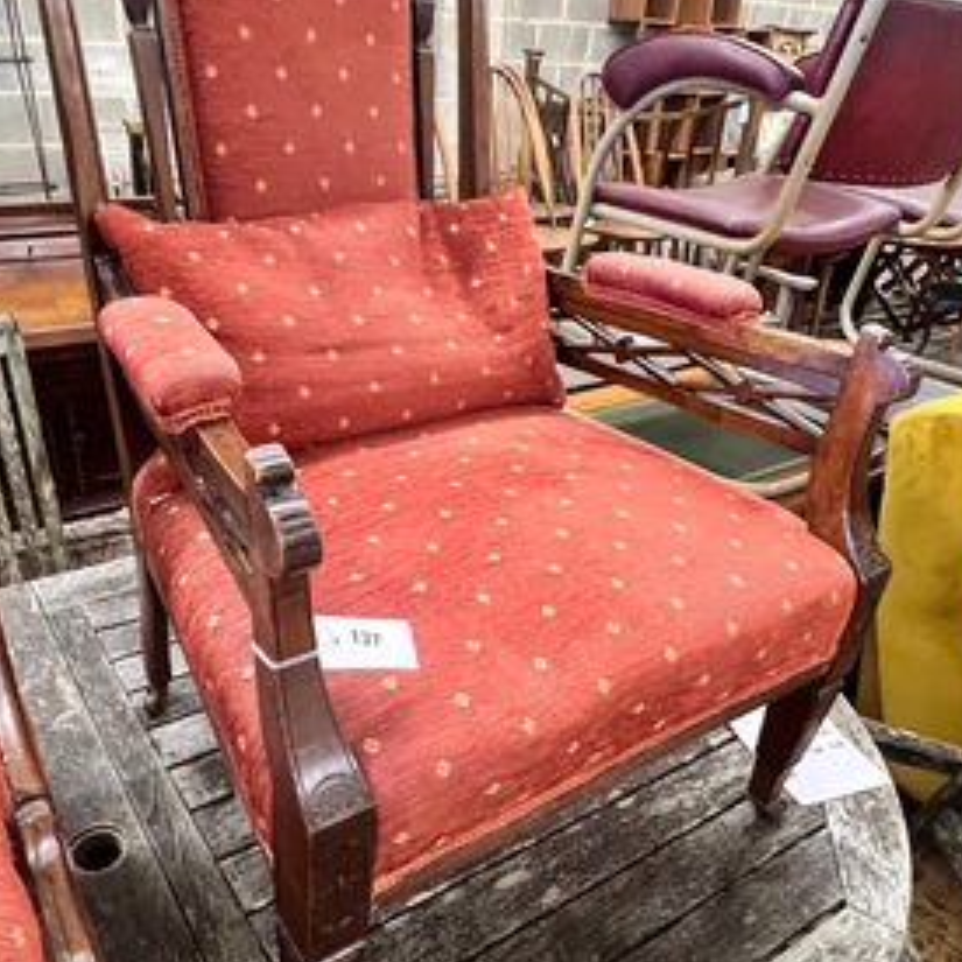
How far is the wooden arm support at (x=295, y=732) away from the seat cushion at (x=512, y=613) in millimetres?
208mm
Who's farther from the camera here, the seat cushion at (x=512, y=613) or the wooden arm support at (x=295, y=732)?
the seat cushion
In the real world, how long is the seat cushion at (x=512, y=613) in millimetres?
543mm
